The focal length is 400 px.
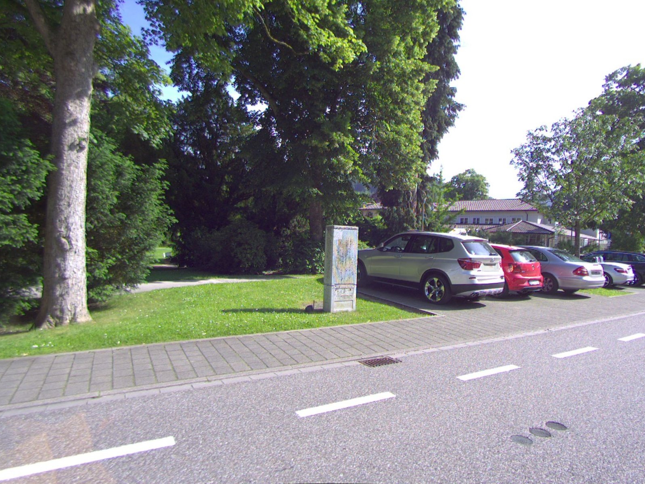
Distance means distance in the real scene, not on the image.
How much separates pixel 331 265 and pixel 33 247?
5.22 m

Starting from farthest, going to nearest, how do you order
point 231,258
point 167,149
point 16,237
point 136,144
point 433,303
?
1. point 167,149
2. point 136,144
3. point 231,258
4. point 433,303
5. point 16,237

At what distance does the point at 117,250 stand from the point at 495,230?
46802mm

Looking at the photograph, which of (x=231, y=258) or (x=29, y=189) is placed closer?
(x=29, y=189)

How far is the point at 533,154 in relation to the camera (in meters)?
15.0

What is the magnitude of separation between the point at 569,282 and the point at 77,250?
41.8 ft

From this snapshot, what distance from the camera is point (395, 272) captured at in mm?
10235

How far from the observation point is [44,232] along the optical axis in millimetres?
6627

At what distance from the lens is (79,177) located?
275 inches

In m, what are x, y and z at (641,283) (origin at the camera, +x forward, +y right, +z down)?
(16.90, 13.85, 1.75)

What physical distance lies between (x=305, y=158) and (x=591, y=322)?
40.4 feet

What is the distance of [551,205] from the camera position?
1538 centimetres

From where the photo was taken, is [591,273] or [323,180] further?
[323,180]

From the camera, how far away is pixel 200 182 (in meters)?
25.2

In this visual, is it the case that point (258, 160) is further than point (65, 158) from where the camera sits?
Yes

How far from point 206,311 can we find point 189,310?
36cm

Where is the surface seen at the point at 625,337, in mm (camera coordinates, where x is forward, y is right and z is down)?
(6503, 5072, 1535)

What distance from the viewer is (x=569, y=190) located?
43.3ft

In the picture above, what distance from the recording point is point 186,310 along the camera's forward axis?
742cm

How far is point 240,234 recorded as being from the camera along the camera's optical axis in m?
18.5

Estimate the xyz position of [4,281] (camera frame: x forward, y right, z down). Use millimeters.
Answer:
(6702, -5268, 628)

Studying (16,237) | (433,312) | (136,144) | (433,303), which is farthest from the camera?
(136,144)

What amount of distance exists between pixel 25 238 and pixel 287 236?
16431mm
